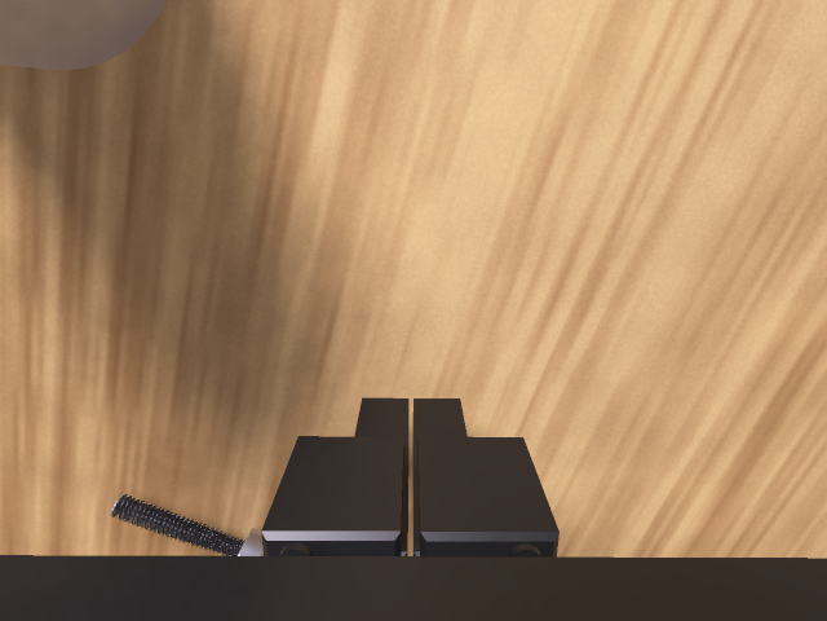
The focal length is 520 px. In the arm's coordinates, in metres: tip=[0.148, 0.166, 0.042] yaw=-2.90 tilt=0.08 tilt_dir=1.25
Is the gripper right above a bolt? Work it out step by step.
Bolt: at (185, 528)
Where the gripper would land: (413, 390)
Gap right in the image ~ -0.073 m
Gap up in the image ~ -0.047 m
Image right, in the arm's axes = (cos(yaw), sin(yaw)) = (cos(-2.90), sin(-2.90)) = (-0.971, -0.239)
Image up, in the arm's axes = (-sin(yaw), cos(yaw)) = (0.239, -0.971)
Move = gap right * image right + gap up * image up = -0.073 * (-0.971, -0.239) + (-0.047) * (0.239, -0.971) = (0.060, 0.063) m
New position = tip + move = (0.148, 0.166) + (0.060, 0.063) = (0.208, 0.229) m
Distance to move = sqrt(0.060**2 + 0.063**2) = 0.087 m
Lined up (within 0.02 m)? 0.087 >= 0.02, so no
